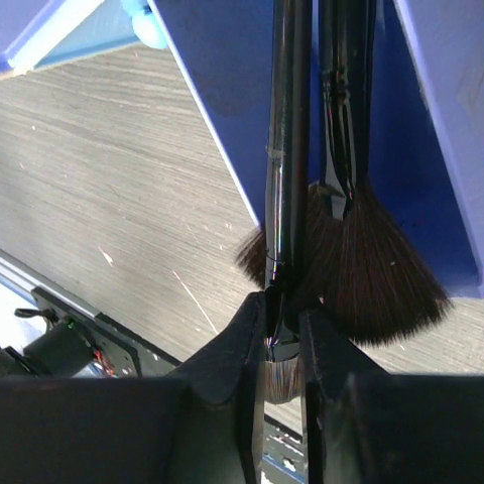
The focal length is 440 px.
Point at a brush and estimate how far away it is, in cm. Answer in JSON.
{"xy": [282, 251], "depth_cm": 12.6}
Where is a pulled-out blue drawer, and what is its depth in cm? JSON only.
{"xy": [452, 176], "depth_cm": 10.6}
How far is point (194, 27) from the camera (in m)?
0.134
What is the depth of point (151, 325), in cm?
43.0
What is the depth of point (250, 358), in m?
0.086
